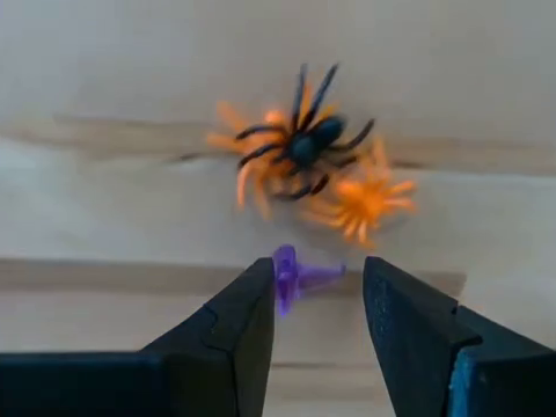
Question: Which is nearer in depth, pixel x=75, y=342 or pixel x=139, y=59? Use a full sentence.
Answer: From the camera's viewpoint, the closer of pixel x=75, y=342 and pixel x=139, y=59 is pixel x=139, y=59.

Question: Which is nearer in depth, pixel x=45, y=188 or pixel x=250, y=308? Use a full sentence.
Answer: From the camera's viewpoint, the closer of pixel x=45, y=188 and pixel x=250, y=308 is pixel x=250, y=308.

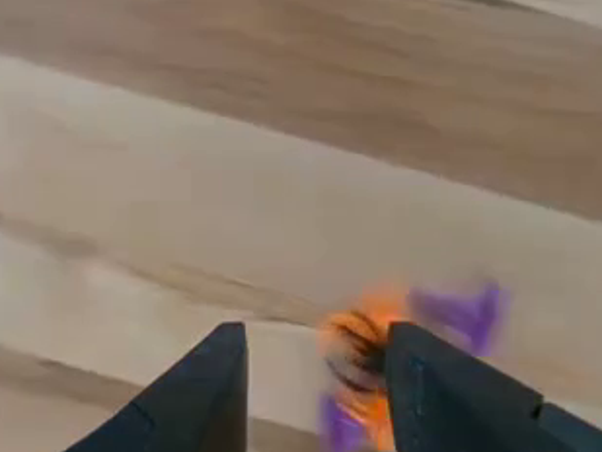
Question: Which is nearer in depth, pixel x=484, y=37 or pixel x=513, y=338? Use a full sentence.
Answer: From the camera's viewpoint, the closer of pixel x=484, y=37 and pixel x=513, y=338 is pixel x=484, y=37.

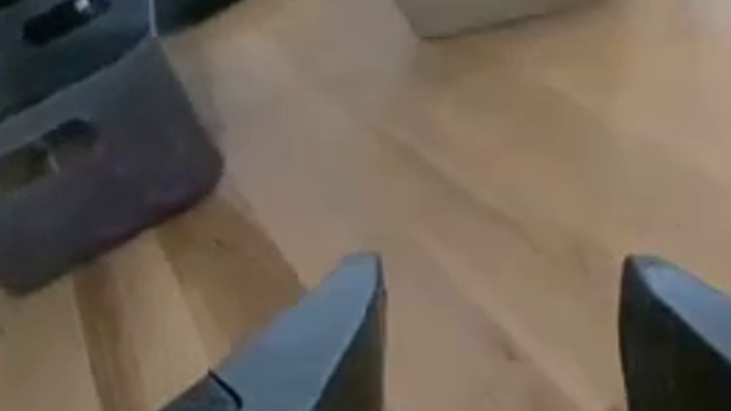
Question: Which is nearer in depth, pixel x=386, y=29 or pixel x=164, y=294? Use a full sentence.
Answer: From the camera's viewpoint, the closer of pixel x=386, y=29 and pixel x=164, y=294 is pixel x=164, y=294.

